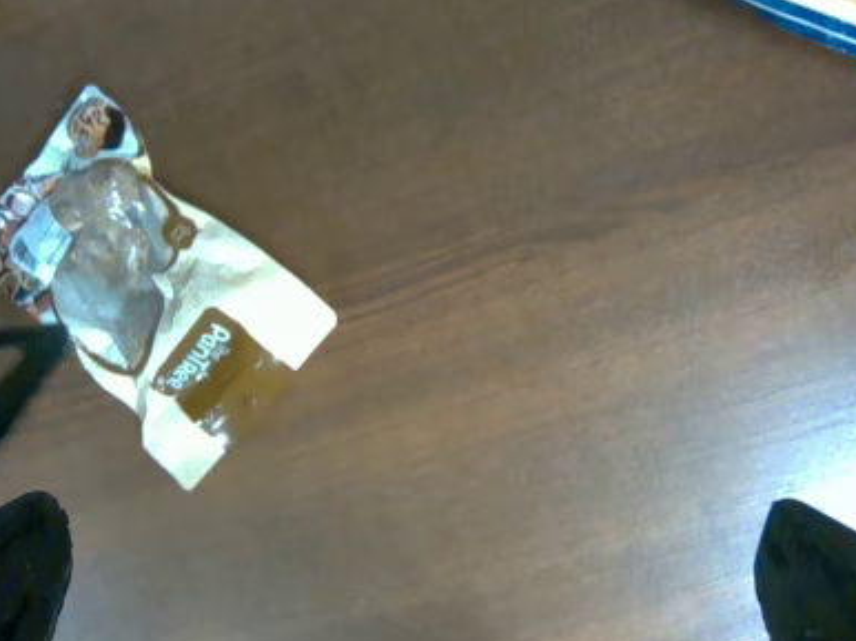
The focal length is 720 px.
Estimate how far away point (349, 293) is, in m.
0.463
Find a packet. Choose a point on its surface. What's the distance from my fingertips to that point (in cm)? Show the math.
Where the fingertips would meet: pixel (409, 535), depth ~ 9.5 cm
Packet: pixel (198, 324), depth ~ 44.4 cm
Forward = object depth - fingertip depth = 44.4 - 9.5 = 34.9 cm
Right of the fingertips ~ -13.1 cm
Down from the fingertips ~ -0.2 cm
Total distance = sqrt(forward**2 + right**2 + down**2) = sqrt(34.9**2 + (-13.1)**2 + (-0.2)**2) = 37.3 cm
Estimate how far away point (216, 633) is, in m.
0.466
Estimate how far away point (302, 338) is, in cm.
44.8
